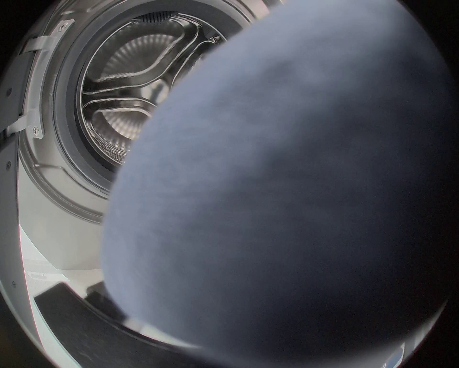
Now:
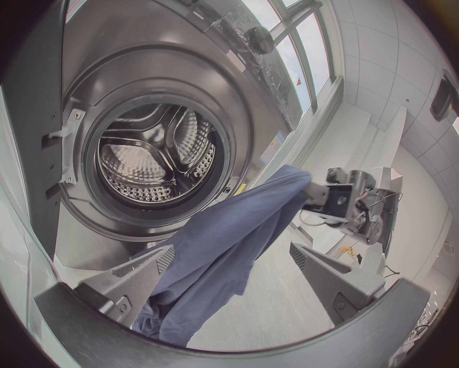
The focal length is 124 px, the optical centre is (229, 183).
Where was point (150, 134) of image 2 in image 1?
[151, 91]
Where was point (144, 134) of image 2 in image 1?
[144, 91]
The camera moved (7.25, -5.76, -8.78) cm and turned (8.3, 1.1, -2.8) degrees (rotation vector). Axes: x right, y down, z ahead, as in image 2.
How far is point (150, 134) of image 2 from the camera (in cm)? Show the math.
In image 1: (151, 91)
Lens distortion: too large to triangulate
Estimated depth ≈ 39.9 cm
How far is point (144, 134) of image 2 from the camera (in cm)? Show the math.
In image 1: (144, 91)
Lens distortion: too large to triangulate
Estimated depth ≈ 38.5 cm
